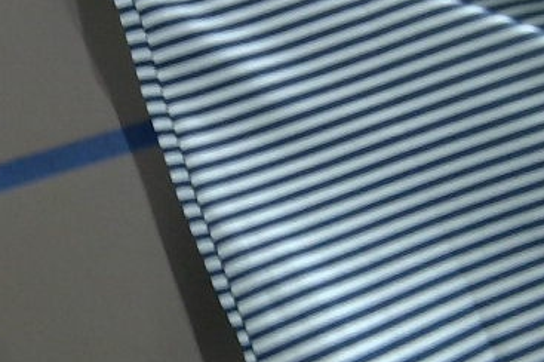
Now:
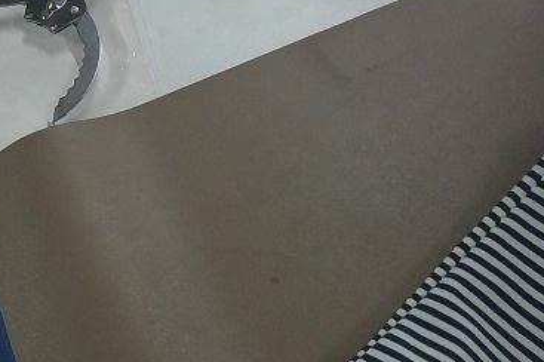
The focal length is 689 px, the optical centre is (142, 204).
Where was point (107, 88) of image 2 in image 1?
out of view
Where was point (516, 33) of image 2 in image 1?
out of view
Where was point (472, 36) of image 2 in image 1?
out of view
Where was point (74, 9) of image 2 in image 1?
out of view
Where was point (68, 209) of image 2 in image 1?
out of view
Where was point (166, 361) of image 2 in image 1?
out of view
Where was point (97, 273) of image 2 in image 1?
out of view
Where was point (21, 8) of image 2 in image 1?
out of view
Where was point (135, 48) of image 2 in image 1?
out of view
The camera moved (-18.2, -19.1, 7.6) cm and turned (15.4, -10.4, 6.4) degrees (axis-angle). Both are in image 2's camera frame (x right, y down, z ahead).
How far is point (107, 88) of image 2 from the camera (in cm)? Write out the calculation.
In image 1: out of view, so can't triangulate
Depth: about 49.8 cm
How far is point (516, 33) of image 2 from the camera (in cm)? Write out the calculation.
In image 1: out of view, so can't triangulate
Depth: about 34.3 cm
